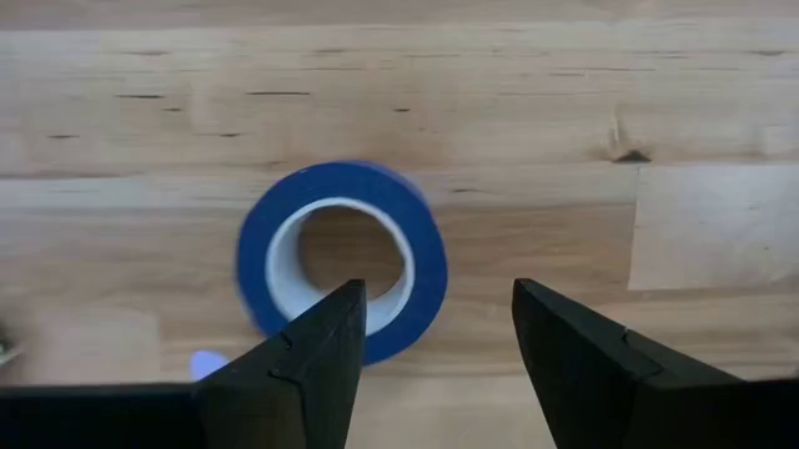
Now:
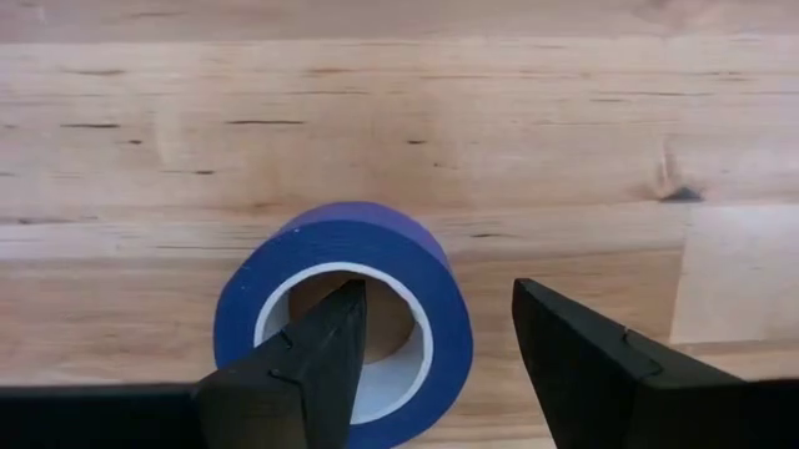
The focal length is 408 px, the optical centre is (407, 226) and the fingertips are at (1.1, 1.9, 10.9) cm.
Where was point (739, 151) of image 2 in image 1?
[681, 119]
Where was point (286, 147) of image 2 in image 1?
[298, 114]
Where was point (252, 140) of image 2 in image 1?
[270, 108]
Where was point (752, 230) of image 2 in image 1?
[695, 188]
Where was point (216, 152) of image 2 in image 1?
[241, 118]
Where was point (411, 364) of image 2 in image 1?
[394, 296]
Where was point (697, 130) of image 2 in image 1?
[643, 100]
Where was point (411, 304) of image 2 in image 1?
[396, 237]
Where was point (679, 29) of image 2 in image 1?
[626, 15]
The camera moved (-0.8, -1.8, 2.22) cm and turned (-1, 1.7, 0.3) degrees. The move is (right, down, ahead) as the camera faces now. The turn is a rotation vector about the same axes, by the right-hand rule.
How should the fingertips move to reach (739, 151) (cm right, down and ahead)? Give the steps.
In image 1: (681, 119)
Lens distortion: small
Without the rotation = (681, 119) rotated by (1, -1.7, -0.3) degrees = (664, 112)
Shift in x = 664 − 739 = -75 px
Pixels from centre = 664 − 407 = 257 px
Depth = (focal length × move right − pixels from centre × move ahead) ÷ shift = (408 × (-0.8) − 257 × 2.22) ÷ (-75) = (-326.4 − 570.54) ÷ (-75) = -896.94 ÷ (-75) = 12.0 cm
Right of the camera = (x − centre x) × depth ÷ focal length = (739 − 407) × 12.0 ÷ 408 = 9.8 cm
Down from the camera = (y − centre y) × depth ÷ focal length = (151 − 226) × 12.0 ÷ 408 = -2.2 cm
Offset = (right, down, depth) − fingertips = (9.8, -2.2, 12.0) − (1.1, 1.9, 10.9) = (8.7, -4.1, 1.1) cm
Between the fingers? no
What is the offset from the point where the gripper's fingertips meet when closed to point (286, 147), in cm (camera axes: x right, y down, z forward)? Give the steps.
In image 1: (298, 114)
Lens distortion: small
Without the rotation = (298, 114) rotated by (1, -1.7, -0.3) degrees = (284, 106)
Shift in y = 106 − 147 = -41 px
Pixels from centre = 106 − 226 = -120 px
Depth = (focal length × move down − pixels from centre × move ahead) ÷ shift = (408 × (-1.8) − (-120) × 2.22) ÷ (-41) = (-734.4 − (-266.4)) ÷ (-41) = -468 ÷ (-41) = 11.4 cm
Right of the camera = (x − centre x) × depth ÷ focal length = (286 − 407) × 11.4 ÷ 408 = -3.4 cm
Down from the camera = (y − centre y) × depth ÷ focal length = (147 − 226) × 11.4 ÷ 408 = -2.2 cm
Offset = (right, down, depth) − fingertips = (-3.4, -2.2, 11.4) − (1.1, 1.9, 10.9) = (-4.5, -4.1, 0.5) cm
Between the fingers? no
